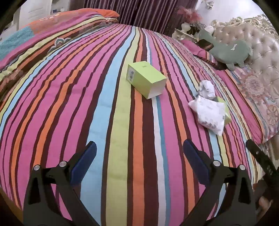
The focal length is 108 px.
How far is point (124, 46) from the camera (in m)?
0.412
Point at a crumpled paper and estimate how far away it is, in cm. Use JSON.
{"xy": [206, 88], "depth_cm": 26.4}
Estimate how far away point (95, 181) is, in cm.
12.0
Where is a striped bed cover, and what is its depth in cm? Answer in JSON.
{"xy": [70, 104], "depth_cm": 18.0}
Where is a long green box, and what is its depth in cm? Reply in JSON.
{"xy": [146, 80], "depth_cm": 21.5}
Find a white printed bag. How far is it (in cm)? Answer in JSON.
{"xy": [209, 114], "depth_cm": 21.8}
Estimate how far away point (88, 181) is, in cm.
11.7
